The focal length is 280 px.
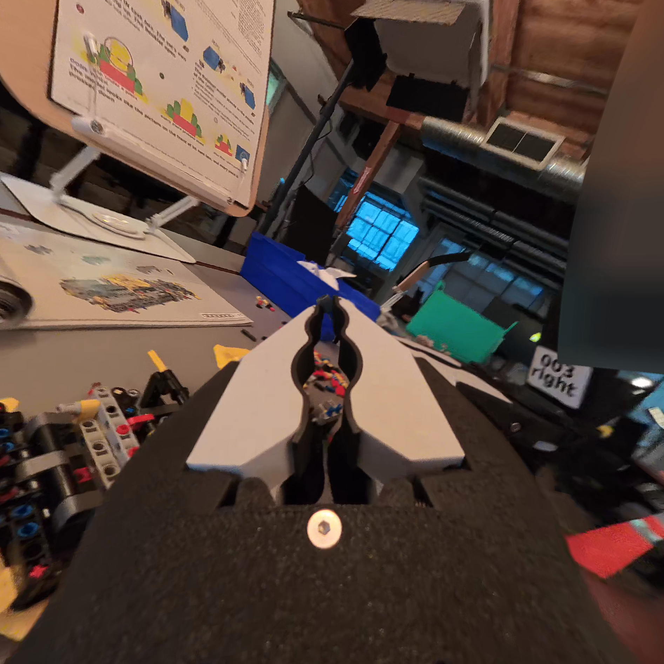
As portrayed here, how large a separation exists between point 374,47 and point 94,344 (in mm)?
929

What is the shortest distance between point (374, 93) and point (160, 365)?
18.656ft

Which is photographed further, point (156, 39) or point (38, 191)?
point (38, 191)

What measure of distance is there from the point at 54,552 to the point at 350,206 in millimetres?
4936

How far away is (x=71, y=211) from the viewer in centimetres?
42.1

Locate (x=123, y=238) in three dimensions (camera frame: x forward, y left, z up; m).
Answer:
(0.448, 0.331, 0.148)

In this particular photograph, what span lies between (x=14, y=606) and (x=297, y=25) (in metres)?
5.36

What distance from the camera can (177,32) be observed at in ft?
1.25

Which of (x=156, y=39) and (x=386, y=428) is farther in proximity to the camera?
(x=156, y=39)

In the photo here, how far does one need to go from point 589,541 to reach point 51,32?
264.7 centimetres

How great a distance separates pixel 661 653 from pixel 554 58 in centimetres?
426.9

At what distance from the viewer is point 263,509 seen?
5.2 centimetres

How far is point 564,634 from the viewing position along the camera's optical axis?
3.9cm

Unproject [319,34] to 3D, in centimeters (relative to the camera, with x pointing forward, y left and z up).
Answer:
(381.9, 16.3, 399.5)

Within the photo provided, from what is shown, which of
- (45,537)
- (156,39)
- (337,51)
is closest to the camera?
(45,537)

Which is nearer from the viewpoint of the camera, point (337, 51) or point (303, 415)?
point (303, 415)

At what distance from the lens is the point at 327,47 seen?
157.81 inches

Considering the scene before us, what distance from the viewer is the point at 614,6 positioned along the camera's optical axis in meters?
2.15

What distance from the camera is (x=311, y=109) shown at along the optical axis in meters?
4.52

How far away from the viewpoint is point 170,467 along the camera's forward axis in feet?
0.21

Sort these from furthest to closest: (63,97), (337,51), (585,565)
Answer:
(337,51) > (585,565) > (63,97)

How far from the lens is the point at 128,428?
15.0cm

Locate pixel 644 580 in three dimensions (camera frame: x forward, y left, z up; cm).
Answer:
(201.4, -222.4, -176.9)
